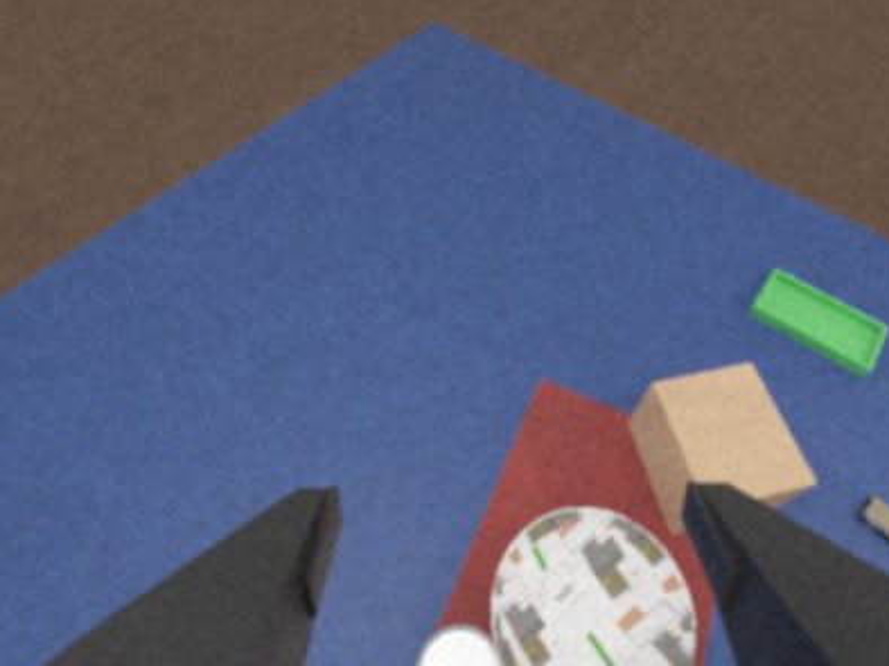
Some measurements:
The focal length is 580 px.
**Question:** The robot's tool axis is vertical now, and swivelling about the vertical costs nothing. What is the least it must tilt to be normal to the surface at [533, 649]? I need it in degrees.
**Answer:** 35°

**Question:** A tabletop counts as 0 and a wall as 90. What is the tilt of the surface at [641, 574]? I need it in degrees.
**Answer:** 39°

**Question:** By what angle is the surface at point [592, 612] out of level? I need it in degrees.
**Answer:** 0°

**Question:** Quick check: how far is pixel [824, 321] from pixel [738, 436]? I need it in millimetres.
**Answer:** 262 mm

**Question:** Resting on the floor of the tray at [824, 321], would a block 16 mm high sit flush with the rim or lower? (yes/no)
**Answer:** No

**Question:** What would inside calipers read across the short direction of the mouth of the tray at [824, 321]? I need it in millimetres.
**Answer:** 59 mm

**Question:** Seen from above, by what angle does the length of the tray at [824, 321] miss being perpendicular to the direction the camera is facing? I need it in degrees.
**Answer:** 40°

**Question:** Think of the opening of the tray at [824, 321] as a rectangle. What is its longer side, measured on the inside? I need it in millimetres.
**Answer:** 122 mm

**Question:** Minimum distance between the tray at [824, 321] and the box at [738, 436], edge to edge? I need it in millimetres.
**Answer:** 131 mm

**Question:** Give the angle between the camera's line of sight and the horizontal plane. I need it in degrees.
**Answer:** 59°

